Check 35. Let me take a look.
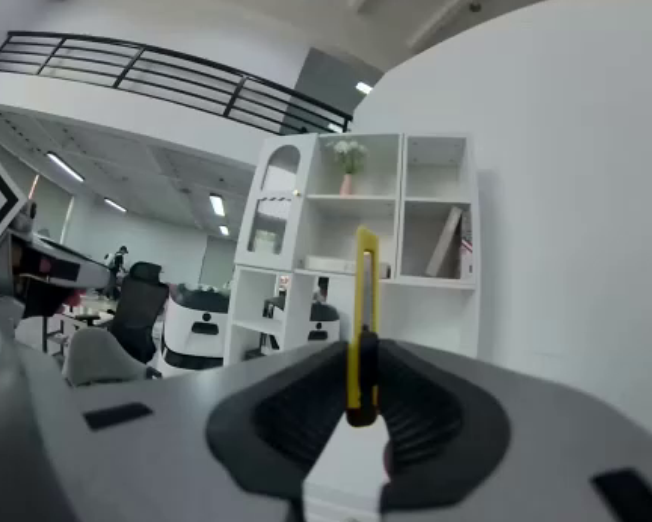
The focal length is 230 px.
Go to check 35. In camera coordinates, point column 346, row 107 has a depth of 12.6 ft.
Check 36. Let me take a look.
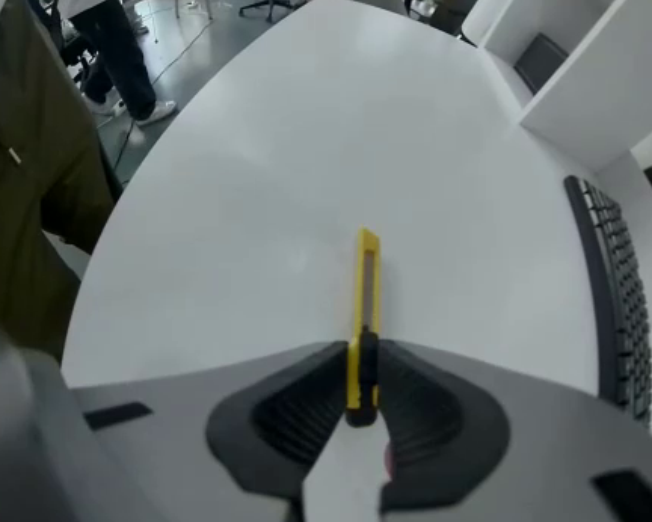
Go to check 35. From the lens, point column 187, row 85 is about 7.0 ft away.
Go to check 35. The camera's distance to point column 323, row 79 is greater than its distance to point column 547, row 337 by 9.4 ft.
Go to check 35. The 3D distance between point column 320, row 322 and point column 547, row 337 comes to 4.7 ft.
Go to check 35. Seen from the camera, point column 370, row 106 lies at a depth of 7.6 ft.
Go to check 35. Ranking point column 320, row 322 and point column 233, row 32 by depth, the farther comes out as point column 233, row 32.
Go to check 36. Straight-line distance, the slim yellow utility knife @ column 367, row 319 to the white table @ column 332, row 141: 0.4 ft.
